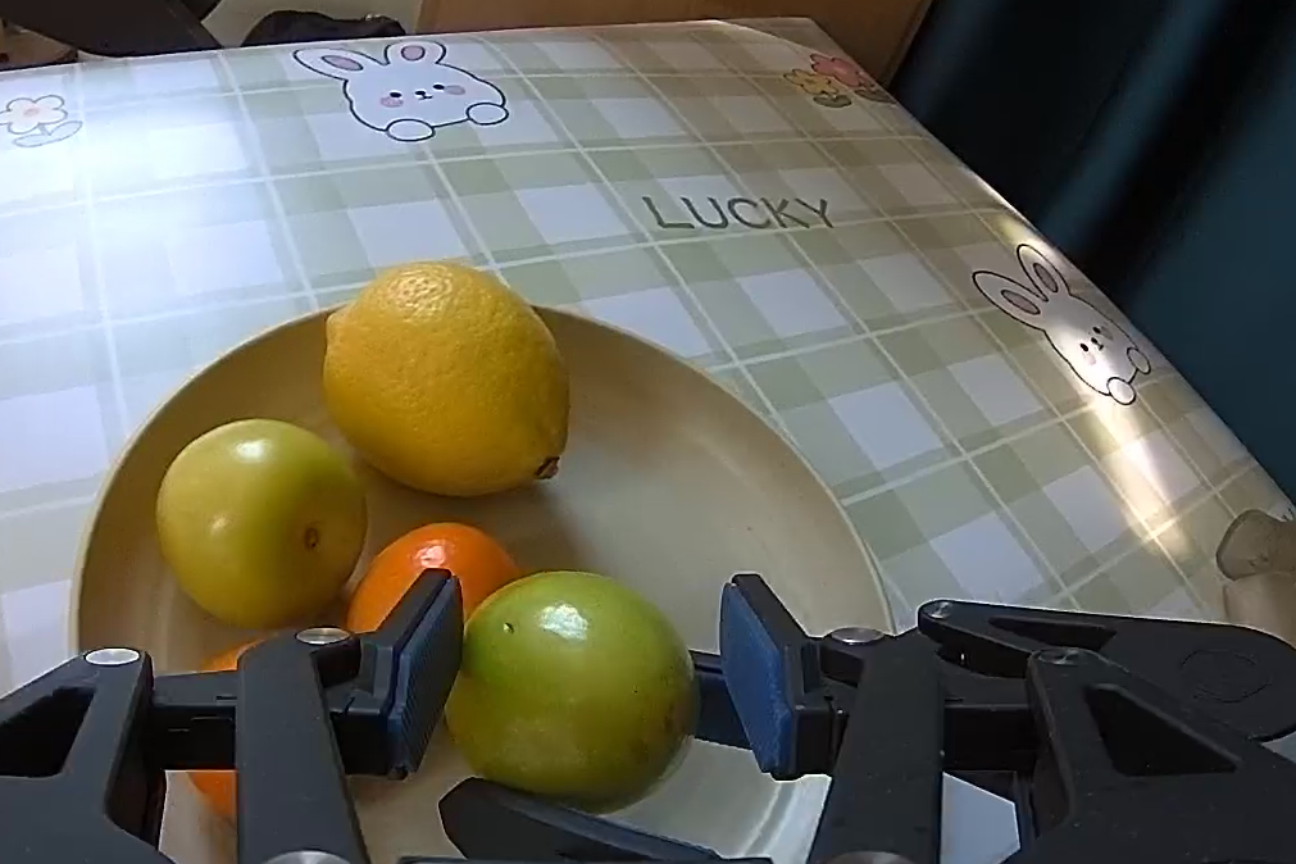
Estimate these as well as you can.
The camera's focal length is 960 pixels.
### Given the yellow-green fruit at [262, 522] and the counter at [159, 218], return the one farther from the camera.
the counter

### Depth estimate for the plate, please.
10.5 inches

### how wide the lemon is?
2.3 inches

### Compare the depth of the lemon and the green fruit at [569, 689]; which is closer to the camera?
the green fruit

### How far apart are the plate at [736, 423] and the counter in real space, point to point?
7.8 inches

